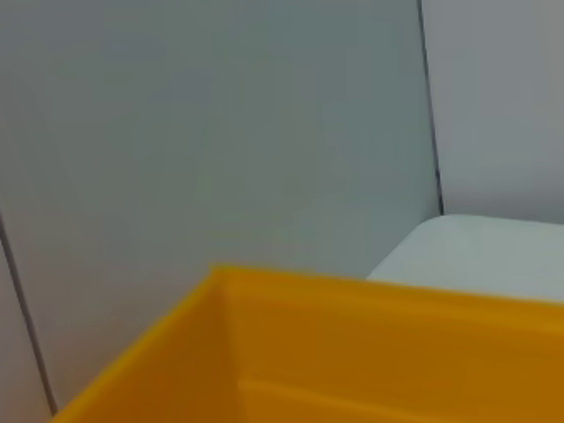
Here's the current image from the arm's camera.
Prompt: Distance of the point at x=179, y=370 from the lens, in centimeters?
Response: 45.5 centimeters.

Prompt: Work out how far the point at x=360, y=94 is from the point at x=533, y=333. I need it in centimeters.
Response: 28.8 centimeters.

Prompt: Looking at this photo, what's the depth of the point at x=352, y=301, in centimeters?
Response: 45.4 centimeters.

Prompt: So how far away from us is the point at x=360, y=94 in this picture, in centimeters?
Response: 67.4 centimeters.

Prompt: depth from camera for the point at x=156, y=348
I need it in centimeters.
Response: 44.2 centimeters.

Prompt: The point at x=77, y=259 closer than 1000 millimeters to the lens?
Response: Yes.

